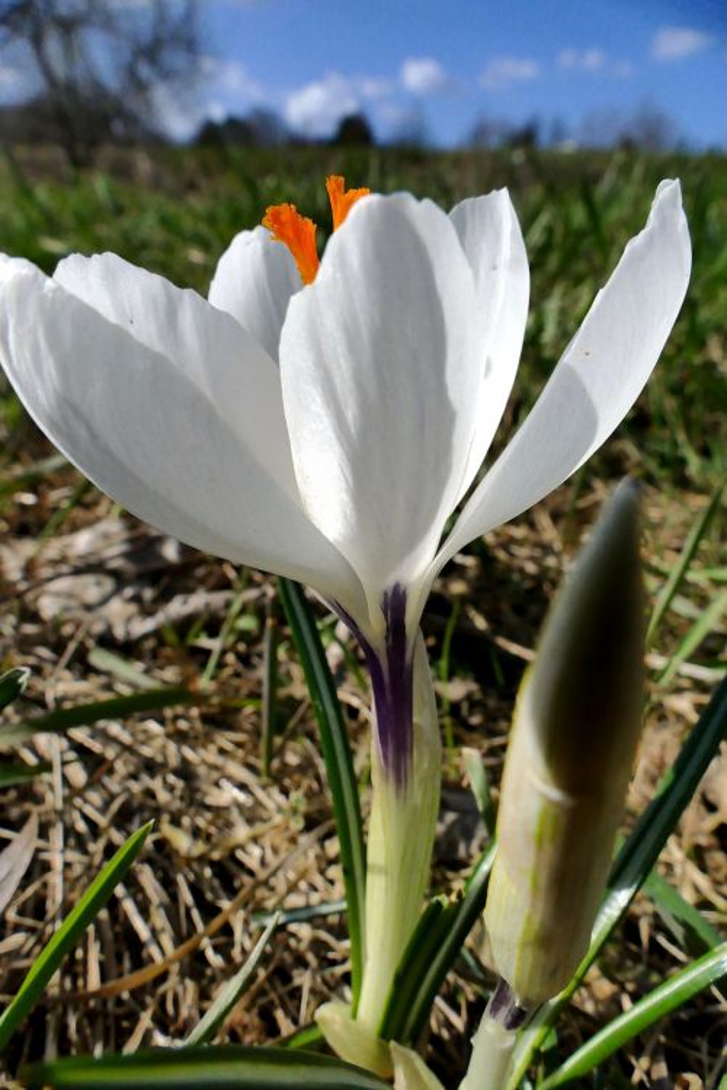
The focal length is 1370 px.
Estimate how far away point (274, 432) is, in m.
0.125
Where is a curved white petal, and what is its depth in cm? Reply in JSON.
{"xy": [383, 385], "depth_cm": 11.7}
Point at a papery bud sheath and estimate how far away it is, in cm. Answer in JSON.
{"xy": [572, 765], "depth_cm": 9.8}
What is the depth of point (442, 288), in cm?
11.3
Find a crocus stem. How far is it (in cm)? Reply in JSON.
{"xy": [400, 846], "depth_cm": 13.3}
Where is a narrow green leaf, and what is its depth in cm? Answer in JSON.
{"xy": [333, 768], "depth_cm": 14.7}
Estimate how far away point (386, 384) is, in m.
0.117
